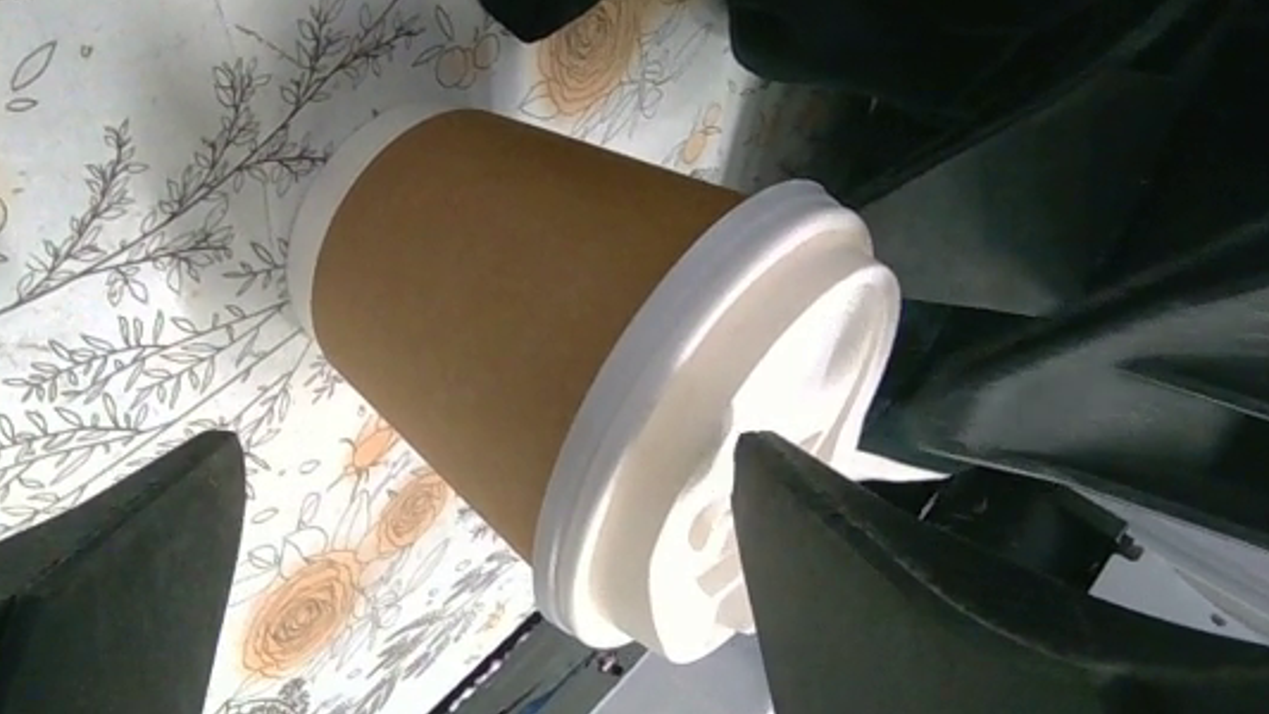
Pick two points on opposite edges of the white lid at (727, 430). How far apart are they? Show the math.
Physical size ≈ 8.2 cm
Edge pixels: (538, 595), (897, 285)
Apparent size = √((897 - 538)² + (595 - 285)²) = 474 px
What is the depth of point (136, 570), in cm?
10.3
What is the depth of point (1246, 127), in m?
0.208
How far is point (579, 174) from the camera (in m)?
0.183
